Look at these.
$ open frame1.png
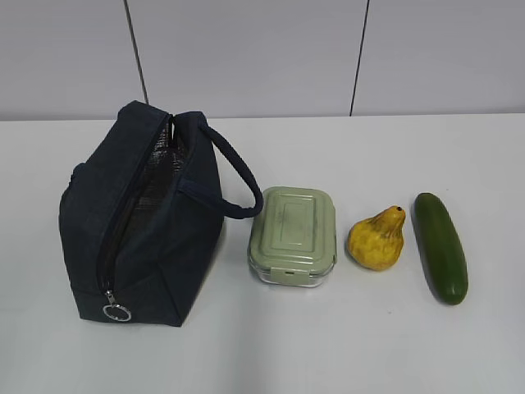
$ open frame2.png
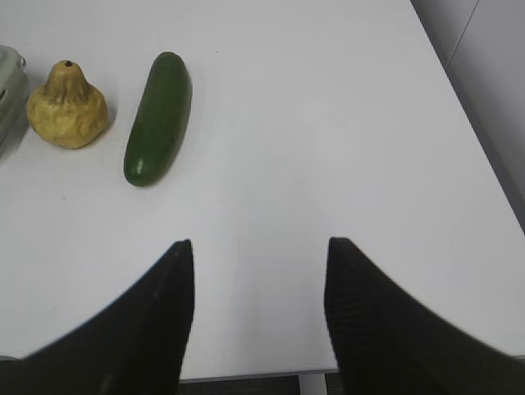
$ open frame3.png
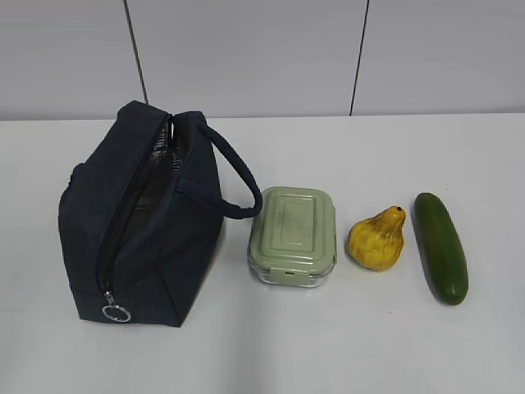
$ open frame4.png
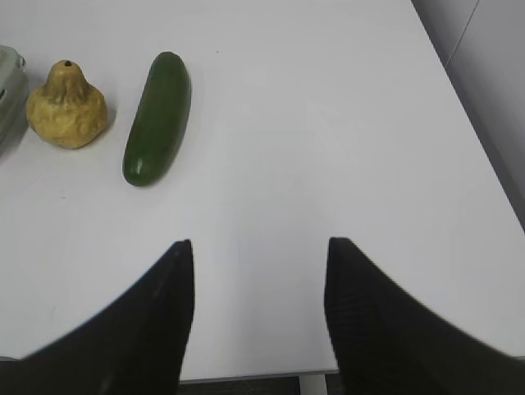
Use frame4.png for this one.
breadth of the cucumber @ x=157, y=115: 5 cm.
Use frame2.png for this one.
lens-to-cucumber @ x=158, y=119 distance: 41 cm.
